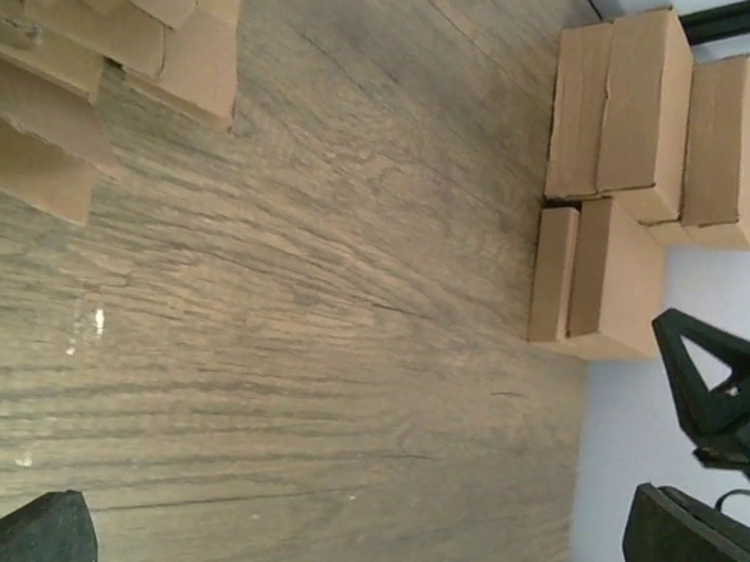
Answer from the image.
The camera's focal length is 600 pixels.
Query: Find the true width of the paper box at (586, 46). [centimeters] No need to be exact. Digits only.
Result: 5
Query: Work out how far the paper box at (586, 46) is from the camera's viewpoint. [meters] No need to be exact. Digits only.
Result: 0.60
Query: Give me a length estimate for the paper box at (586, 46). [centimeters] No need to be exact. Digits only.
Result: 18
